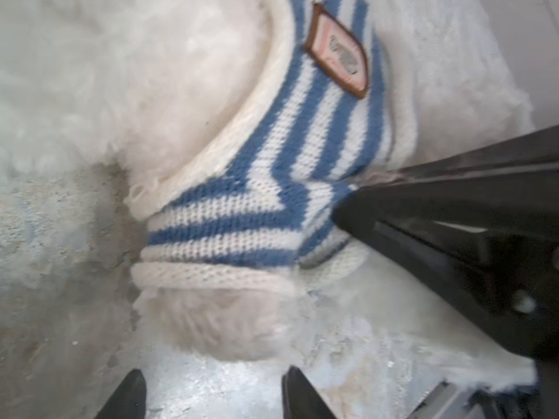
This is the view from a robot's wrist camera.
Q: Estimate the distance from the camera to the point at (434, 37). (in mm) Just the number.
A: 408
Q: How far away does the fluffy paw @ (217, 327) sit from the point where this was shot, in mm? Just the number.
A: 92
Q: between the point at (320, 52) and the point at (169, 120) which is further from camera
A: point at (320, 52)
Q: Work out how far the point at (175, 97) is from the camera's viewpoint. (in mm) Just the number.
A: 95
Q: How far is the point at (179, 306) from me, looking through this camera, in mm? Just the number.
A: 94
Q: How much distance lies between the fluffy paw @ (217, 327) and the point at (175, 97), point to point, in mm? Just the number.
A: 71
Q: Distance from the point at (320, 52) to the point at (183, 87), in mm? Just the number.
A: 54
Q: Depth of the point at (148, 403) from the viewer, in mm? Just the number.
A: 131
